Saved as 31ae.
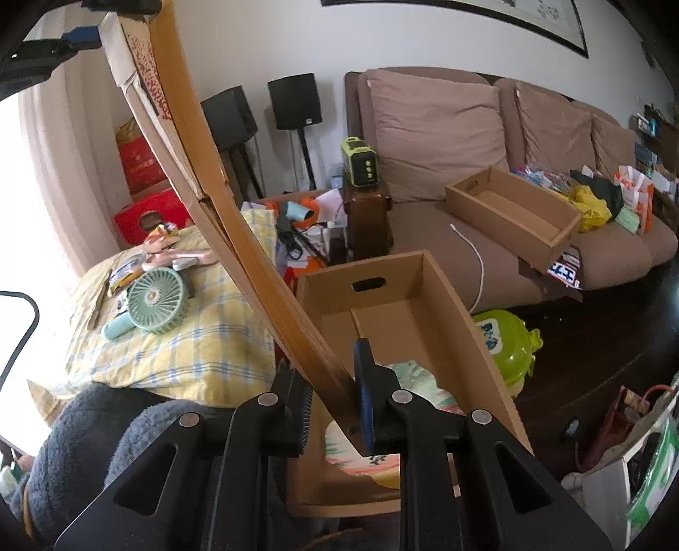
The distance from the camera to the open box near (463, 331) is 12.5 inches.
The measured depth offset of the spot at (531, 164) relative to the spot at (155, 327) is 20.8 inches.
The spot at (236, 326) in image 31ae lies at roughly 10.3 inches from the camera.
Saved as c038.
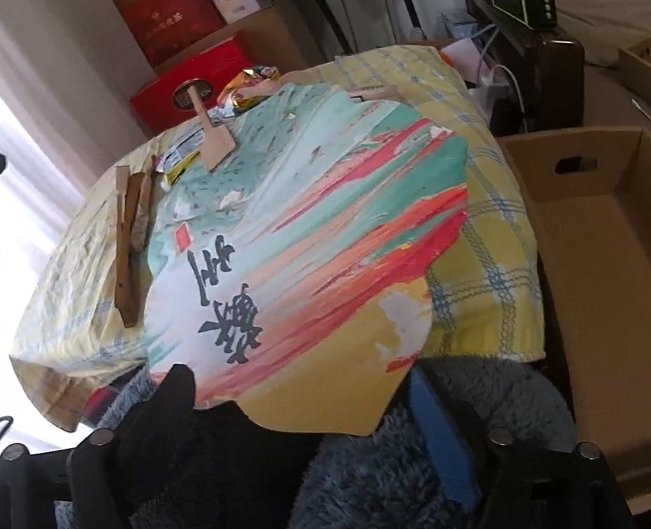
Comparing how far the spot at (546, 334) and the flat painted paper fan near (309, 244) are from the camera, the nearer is the flat painted paper fan near (309, 244).
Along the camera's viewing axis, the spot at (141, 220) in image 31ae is 28.3 inches out.
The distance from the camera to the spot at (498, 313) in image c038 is 5.4 inches.
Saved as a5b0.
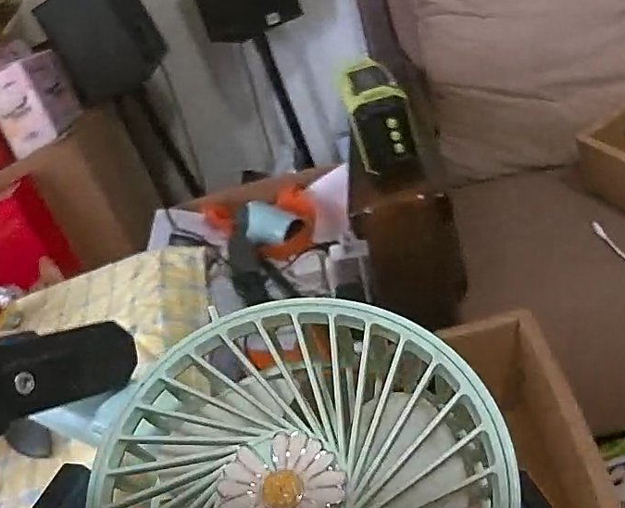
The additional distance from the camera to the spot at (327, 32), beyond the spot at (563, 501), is 30.1 inches.
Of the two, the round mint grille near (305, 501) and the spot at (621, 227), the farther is the spot at (621, 227).
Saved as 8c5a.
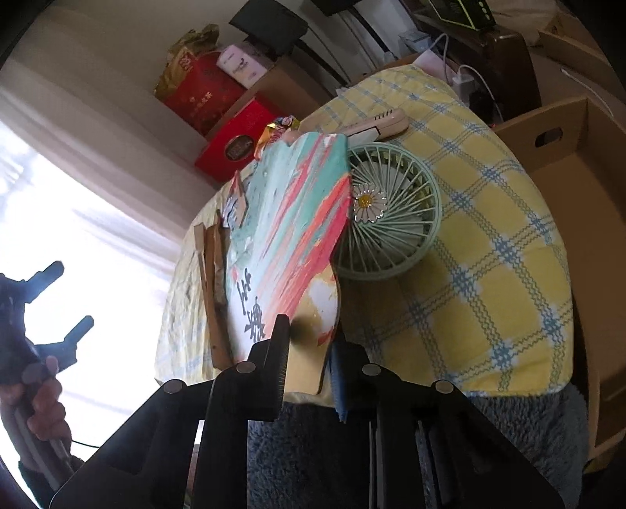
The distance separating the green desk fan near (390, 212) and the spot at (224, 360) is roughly 6.9 inches.
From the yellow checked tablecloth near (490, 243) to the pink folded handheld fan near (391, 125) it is 5.4 inches.
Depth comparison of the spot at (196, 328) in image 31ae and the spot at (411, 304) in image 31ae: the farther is the spot at (411, 304) in image 31ae.
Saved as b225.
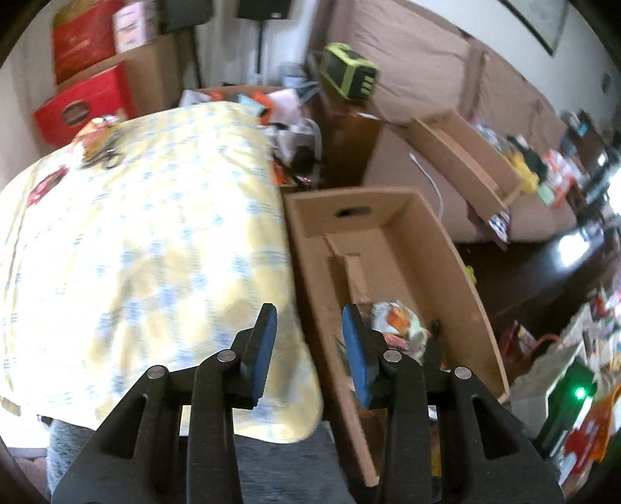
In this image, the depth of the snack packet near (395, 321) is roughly 11.6 inches.
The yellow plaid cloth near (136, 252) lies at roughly 6.1 inches from the camera.
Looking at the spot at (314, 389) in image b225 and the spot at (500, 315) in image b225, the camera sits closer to the spot at (314, 389) in image b225.
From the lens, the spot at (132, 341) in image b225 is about 4.7 inches away.
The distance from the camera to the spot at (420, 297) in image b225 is 15.5 inches.
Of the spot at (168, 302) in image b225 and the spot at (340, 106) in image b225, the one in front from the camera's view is the spot at (168, 302) in image b225.
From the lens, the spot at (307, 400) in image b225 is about 5.4 inches away.
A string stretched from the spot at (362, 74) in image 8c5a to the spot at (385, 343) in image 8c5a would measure 43.2 inches.
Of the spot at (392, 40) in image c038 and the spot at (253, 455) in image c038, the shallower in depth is the spot at (253, 455) in image c038.
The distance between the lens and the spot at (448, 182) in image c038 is 5.5 inches.
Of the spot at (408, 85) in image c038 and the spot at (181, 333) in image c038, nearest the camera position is the spot at (181, 333) in image c038.
